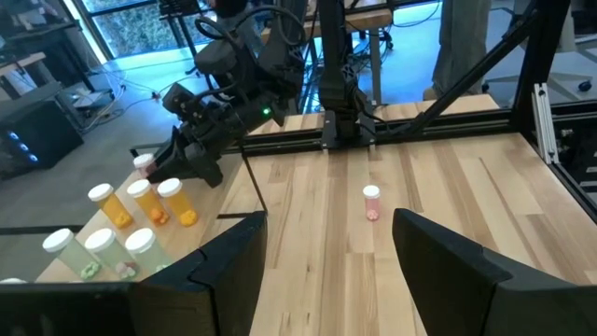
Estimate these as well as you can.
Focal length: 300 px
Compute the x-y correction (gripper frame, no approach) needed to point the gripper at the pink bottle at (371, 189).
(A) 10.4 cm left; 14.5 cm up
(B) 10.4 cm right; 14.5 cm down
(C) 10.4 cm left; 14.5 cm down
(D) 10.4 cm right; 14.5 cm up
B

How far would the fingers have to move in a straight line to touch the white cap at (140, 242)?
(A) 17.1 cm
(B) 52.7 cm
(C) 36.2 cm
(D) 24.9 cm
D

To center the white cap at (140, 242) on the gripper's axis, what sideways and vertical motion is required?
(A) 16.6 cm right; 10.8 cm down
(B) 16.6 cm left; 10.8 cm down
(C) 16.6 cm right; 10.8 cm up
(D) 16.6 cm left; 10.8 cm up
B

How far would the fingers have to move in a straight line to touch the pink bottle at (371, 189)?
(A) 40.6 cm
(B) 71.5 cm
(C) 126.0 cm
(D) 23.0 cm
A

